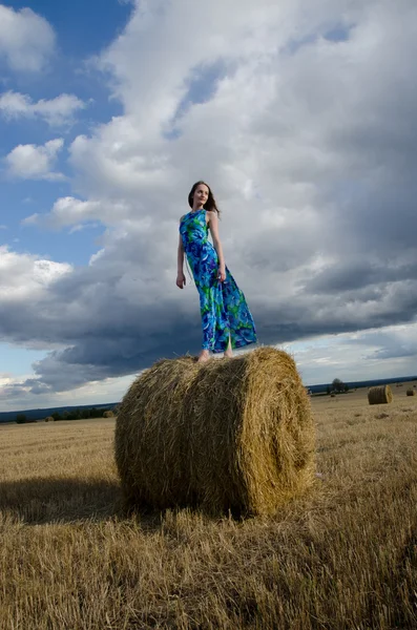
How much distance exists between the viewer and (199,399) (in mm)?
5090

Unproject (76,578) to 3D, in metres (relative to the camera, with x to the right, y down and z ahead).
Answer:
(-0.86, 1.71, 3.53)

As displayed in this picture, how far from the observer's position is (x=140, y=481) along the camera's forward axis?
5.42 meters

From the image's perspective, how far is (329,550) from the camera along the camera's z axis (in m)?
3.44

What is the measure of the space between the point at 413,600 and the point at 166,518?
2.48 m

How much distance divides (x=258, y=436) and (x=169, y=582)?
72.4 inches

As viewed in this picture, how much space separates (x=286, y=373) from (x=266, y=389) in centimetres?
52

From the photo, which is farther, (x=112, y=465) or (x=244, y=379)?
(x=112, y=465)

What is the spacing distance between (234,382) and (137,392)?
3.92 feet

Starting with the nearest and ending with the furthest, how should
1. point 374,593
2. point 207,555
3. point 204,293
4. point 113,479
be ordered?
1. point 374,593
2. point 207,555
3. point 204,293
4. point 113,479

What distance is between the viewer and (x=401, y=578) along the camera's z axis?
9.82ft

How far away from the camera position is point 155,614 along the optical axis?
304 cm

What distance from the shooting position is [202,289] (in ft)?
19.7

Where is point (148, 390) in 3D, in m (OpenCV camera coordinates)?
(-0.61, 0.77, 5.55)

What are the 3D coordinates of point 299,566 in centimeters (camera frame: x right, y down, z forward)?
(57, 157, 339)

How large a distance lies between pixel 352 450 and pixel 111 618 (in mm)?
5583

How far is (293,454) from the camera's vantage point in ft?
18.1

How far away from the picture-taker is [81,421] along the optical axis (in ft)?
133

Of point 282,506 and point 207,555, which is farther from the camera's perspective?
point 282,506

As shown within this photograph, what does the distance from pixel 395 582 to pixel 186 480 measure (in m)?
2.52

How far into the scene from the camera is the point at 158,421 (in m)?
5.24

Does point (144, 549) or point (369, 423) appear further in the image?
point (369, 423)

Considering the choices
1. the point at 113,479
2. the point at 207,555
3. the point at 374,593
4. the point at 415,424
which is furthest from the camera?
the point at 415,424
